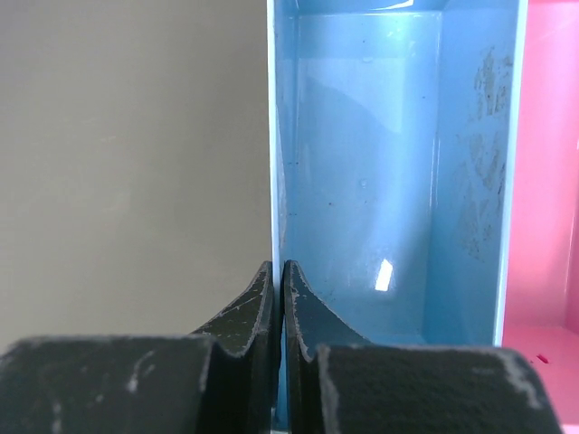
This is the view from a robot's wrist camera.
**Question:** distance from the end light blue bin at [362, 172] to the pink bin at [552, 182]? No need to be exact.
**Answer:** 10 centimeters

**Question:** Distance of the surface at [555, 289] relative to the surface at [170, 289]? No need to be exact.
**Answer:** 21 centimeters

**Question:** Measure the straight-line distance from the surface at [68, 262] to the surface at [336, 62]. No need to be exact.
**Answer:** 19 centimeters

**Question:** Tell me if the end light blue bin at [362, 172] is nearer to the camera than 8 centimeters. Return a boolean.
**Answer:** False

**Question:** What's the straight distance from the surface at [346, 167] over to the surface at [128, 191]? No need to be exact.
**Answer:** 12 centimeters

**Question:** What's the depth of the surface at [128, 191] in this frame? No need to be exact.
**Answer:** 19 centimeters

